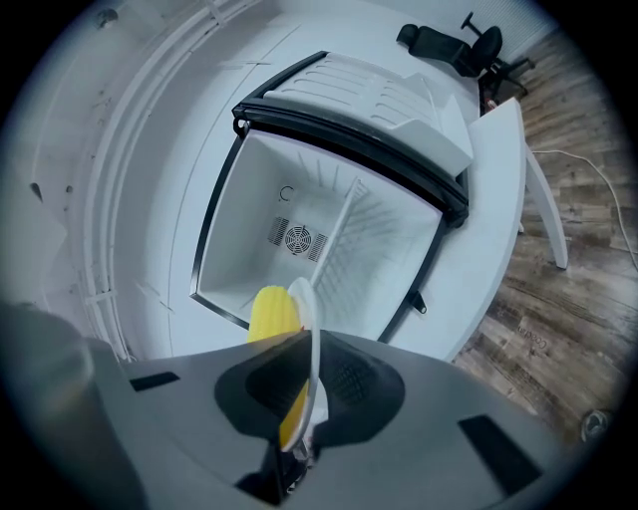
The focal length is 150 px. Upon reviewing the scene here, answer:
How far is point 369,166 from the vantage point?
0.232m

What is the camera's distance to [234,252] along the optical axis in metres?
0.373

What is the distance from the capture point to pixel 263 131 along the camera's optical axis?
23.0 cm

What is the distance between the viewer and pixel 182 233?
36.27 inches

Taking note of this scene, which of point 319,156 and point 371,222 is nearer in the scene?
point 319,156

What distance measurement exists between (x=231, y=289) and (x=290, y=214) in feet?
0.901

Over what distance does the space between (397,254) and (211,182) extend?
114.3 centimetres

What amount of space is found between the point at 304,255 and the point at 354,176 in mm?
276

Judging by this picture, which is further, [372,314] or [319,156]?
[372,314]

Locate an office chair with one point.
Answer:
(454, 45)

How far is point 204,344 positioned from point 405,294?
160.7cm

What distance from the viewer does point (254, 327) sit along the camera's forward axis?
13.3 centimetres

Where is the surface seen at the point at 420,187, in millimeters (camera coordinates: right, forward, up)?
(193, 230, 123)

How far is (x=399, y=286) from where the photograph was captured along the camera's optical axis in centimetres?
28.5

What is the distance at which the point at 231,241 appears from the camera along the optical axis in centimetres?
34.2

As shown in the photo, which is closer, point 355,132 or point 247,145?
point 355,132

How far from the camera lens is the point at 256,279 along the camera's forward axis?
1.539 feet

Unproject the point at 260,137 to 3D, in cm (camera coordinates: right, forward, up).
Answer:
(-10.4, 24.0, 22.7)
